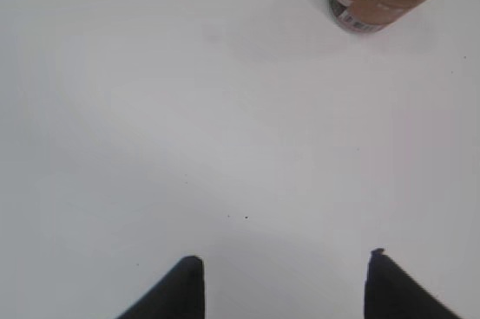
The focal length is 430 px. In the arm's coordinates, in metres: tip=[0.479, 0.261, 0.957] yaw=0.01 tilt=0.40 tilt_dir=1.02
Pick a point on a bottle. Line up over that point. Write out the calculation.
Bottle: pixel (363, 5)
Spot straight below the gripper: (224, 211)
Gap right in the picture ≈ 0.082 m
Gap up in the picture ≈ 0.134 m
Picture right, in the arm's axes = (cos(yaw), sin(yaw)) = (cos(0.01), sin(0.01)) = (1.000, 0.010)
Picture up, in the arm's axes = (-sin(yaw), cos(yaw)) = (-0.010, 1.000)
Move = gap right × picture right + gap up × picture up = 0.082 × (1.000, 0.010) + 0.134 × (-0.010, 1.000) = (0.081, 0.135) m
Target = tip + move = (0.479, 0.261) + (0.081, 0.135) = (0.560, 0.396) m
Length of the move = √(0.081² + 0.135²) = 0.157 m
Lined up before the move (within 0.02 m)? 0.157 ≥ 0.02, so no
